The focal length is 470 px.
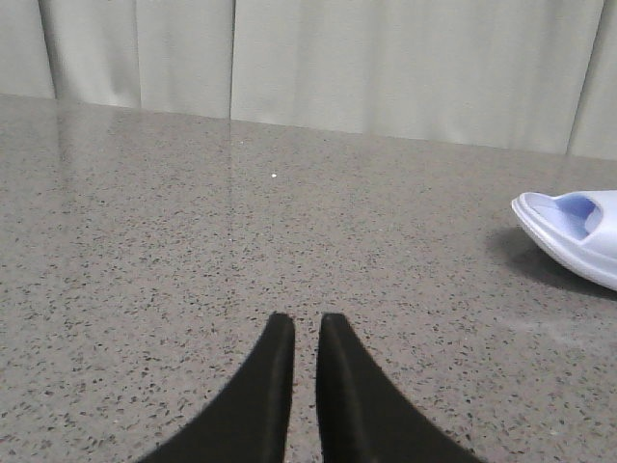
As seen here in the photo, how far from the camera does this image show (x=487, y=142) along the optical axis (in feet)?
2.049

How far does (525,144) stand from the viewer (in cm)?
62.3

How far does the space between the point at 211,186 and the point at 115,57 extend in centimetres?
31.8

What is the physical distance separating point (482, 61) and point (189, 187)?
15.59 inches

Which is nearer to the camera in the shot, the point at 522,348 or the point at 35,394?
the point at 35,394

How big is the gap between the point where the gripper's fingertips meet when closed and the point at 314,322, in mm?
144

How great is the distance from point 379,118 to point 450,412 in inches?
18.60

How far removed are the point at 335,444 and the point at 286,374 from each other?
1.4cm

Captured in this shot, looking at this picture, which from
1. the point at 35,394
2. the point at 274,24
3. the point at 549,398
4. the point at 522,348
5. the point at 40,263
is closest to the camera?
the point at 35,394

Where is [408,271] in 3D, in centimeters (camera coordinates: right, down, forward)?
(6.5, 3.9, 31.4)

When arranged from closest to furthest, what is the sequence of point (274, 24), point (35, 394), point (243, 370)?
point (243, 370), point (35, 394), point (274, 24)

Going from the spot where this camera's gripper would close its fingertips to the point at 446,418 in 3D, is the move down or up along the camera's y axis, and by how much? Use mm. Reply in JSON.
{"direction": "down", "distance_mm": 55}

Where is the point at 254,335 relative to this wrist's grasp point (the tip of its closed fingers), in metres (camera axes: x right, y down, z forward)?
(-0.027, 0.030, 0.127)

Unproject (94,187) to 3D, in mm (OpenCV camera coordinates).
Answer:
(-178, -21, 397)

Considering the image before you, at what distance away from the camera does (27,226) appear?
32.9cm

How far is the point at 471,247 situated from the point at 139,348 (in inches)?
9.47

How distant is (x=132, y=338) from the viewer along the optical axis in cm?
23.5

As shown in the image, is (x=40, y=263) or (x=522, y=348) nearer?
(x=522, y=348)

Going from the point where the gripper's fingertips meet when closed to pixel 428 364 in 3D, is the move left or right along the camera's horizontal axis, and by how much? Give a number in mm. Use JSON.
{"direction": "right", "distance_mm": 59}

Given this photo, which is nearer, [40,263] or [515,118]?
[40,263]

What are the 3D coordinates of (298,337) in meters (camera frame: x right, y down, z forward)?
(-0.006, 0.064, 0.245)

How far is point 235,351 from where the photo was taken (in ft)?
0.760

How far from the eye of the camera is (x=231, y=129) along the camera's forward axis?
0.593 metres

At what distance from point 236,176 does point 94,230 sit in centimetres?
15.0

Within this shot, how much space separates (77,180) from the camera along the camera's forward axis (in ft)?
1.336

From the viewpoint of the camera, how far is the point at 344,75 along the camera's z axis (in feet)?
1.987

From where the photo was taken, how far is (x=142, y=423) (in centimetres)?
19.1
